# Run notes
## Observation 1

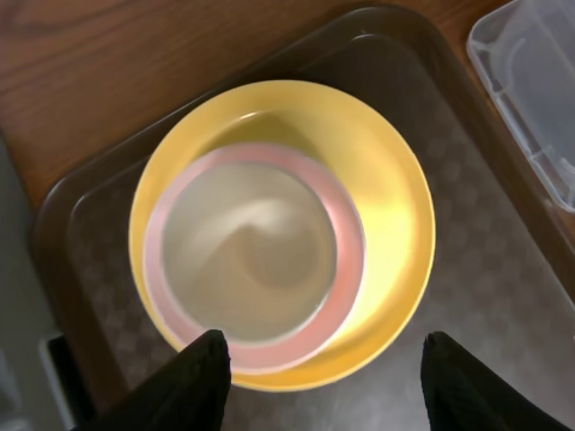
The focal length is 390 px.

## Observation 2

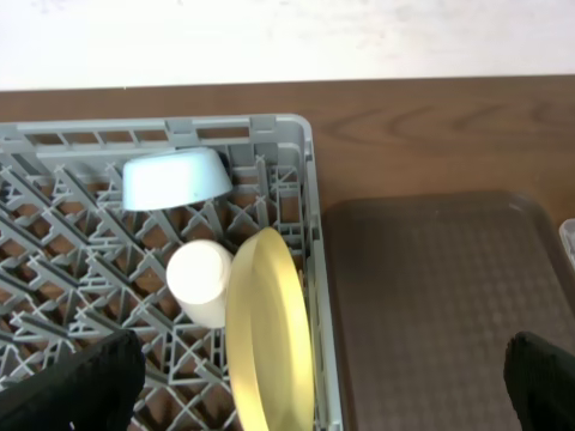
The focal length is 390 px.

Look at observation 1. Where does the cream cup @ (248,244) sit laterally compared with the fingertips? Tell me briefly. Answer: Roughly 3.0 cm left for the cream cup @ (248,244).
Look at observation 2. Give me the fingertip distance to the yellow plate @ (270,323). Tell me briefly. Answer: Approximately 22.7 cm.
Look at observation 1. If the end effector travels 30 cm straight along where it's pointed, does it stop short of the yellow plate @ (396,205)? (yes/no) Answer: no
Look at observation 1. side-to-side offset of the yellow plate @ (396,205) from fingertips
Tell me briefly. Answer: Best guess: 4.7 cm right.
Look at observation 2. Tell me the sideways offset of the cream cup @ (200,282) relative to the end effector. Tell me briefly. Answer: Best guess: 10.2 cm left.
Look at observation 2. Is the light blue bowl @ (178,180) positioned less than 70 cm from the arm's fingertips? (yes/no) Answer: yes
